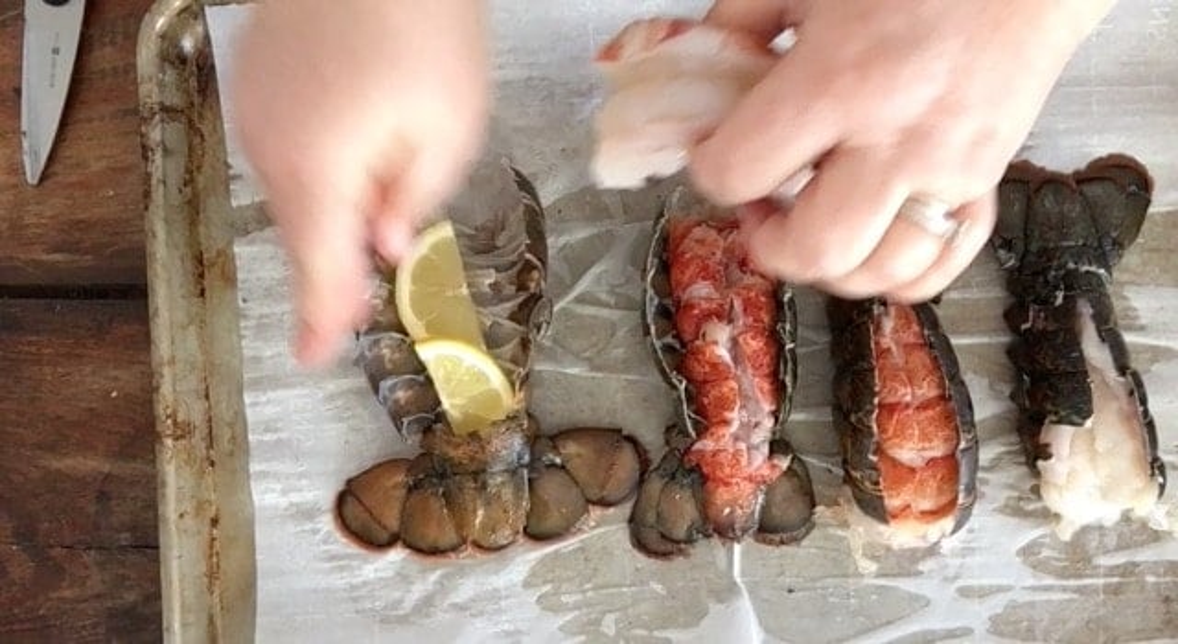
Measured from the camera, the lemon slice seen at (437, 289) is 77.3 cm away.
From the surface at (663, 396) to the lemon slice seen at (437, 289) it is 10.0 cm.
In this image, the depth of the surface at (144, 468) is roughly 79.6 cm.
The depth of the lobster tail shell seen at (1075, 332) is 78.3 cm.
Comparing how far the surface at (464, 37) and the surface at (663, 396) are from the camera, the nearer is the surface at (464, 37).
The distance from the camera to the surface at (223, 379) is 79.0 cm.
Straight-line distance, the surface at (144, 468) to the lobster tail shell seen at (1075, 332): 36.2 cm.
